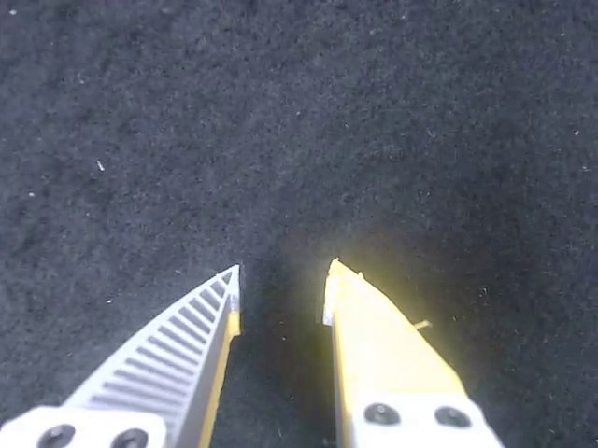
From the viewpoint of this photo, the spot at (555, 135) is 15.1 centimetres away.
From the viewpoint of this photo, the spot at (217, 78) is 14.0 centimetres away.
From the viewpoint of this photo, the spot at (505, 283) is 14.8 centimetres away.
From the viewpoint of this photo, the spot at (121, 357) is 8.8 centimetres away.
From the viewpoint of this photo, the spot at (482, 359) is 14.7 centimetres away.
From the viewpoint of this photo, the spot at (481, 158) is 14.8 centimetres away.
